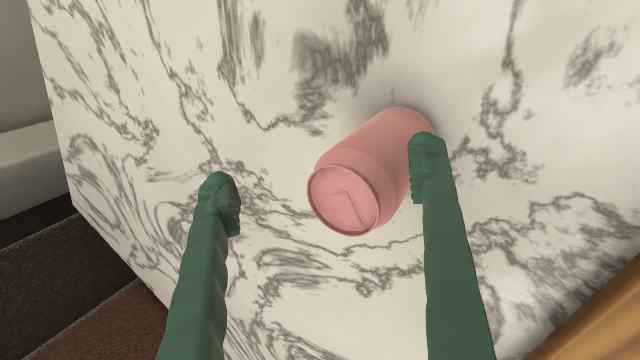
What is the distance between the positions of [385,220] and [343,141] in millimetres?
58

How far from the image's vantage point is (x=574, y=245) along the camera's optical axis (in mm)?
240

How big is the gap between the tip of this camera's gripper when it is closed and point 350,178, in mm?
19

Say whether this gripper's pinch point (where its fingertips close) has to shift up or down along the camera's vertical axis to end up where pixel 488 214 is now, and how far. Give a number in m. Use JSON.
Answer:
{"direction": "down", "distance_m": 0.035}

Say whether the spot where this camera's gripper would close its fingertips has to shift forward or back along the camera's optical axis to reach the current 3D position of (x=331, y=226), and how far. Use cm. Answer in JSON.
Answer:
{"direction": "forward", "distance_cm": 3.3}

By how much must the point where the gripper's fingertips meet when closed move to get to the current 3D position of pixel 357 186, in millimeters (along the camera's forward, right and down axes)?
(7, 22, 9)

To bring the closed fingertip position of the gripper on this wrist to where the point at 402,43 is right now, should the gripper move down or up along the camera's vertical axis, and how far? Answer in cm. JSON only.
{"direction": "up", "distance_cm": 10.3}

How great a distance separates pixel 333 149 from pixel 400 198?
2.07 inches

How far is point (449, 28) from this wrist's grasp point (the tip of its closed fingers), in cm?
14.8

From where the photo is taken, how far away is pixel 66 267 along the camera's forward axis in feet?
3.405

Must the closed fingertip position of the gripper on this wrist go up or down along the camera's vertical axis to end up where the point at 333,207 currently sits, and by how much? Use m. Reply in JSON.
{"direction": "down", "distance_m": 0.023}

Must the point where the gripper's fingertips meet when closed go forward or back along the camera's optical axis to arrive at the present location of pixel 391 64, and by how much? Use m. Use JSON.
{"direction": "forward", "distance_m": 0.080}

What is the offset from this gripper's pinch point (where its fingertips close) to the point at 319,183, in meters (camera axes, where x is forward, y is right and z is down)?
(0.023, -0.001, 0.007)

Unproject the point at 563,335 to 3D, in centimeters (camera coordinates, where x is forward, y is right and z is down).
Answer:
(26.0, 20.8, 13.3)

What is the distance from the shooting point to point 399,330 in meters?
0.404

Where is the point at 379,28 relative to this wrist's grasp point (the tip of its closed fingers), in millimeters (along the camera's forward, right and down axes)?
(72, 48, -117)

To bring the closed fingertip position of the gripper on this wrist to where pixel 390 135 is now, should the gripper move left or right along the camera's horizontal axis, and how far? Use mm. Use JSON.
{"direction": "right", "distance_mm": 47}

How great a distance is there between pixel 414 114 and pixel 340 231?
11.3 cm

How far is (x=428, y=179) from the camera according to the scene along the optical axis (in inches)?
4.83

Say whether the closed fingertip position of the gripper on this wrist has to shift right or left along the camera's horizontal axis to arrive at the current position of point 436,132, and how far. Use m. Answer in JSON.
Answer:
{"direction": "right", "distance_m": 0.099}
